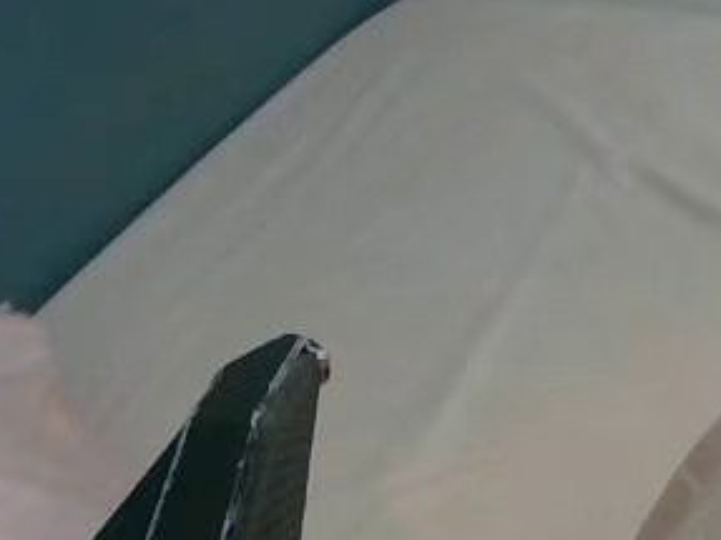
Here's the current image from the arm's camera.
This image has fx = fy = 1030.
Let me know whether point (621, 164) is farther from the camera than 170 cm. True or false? false
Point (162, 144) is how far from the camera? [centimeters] 98
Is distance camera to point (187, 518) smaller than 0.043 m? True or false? false
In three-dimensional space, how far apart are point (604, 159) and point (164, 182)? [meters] 0.41
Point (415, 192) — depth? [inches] 36
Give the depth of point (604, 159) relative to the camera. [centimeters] 90
